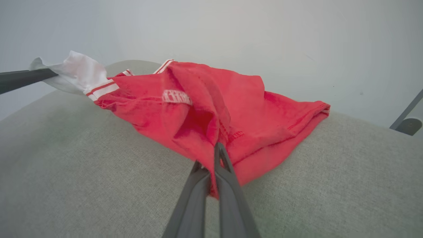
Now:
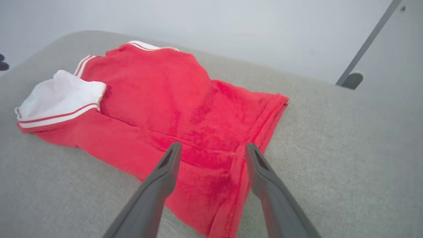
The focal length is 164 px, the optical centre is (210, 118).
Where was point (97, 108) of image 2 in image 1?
moved
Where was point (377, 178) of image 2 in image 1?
out of view
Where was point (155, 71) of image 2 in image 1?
hidden
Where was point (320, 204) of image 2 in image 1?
out of view
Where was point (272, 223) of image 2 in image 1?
on the gripper
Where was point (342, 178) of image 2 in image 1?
out of view
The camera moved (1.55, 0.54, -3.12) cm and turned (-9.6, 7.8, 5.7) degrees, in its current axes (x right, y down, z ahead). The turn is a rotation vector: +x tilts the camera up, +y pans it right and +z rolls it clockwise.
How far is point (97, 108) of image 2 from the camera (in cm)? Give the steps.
Match in image 1: it moved, so can't triangulate
Estimated depth: about 25.6 cm
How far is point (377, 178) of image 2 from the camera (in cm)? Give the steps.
Match in image 1: out of view, so can't triangulate
Estimated depth: about 19.8 cm
